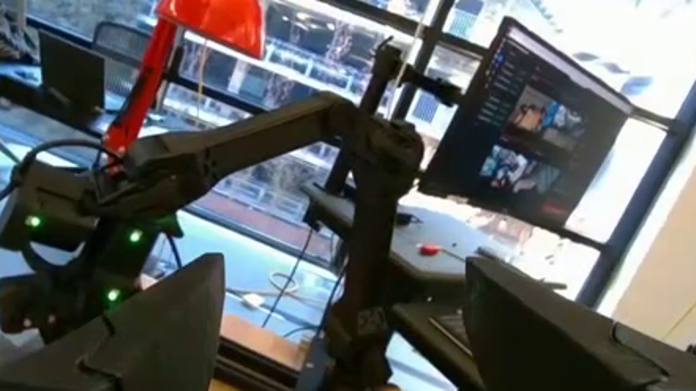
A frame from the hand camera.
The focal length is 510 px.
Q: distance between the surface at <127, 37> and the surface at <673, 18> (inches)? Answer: 129 inches
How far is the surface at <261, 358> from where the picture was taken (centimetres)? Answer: 74 centimetres or so.
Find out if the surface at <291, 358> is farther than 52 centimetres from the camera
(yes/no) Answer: yes
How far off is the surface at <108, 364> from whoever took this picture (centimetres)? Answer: The depth is 6 centimetres.
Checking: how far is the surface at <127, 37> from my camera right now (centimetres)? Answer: It's roughly 306 centimetres from the lens.
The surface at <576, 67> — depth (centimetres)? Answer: It's 117 centimetres away.
